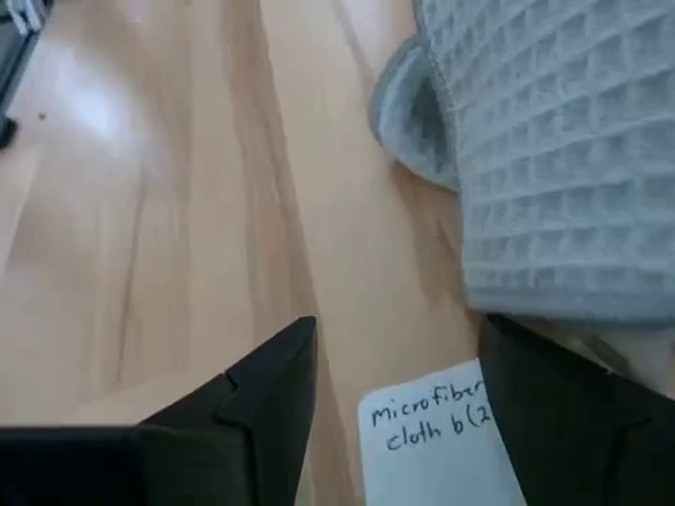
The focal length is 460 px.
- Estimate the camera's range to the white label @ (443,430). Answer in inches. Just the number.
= 4.7
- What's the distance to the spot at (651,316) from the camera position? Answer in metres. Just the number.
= 0.070
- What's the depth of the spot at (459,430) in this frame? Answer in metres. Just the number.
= 0.117
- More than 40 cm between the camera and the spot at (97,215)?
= Nope
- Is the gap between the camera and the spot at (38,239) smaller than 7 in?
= Nope
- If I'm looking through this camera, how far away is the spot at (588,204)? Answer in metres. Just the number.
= 0.077
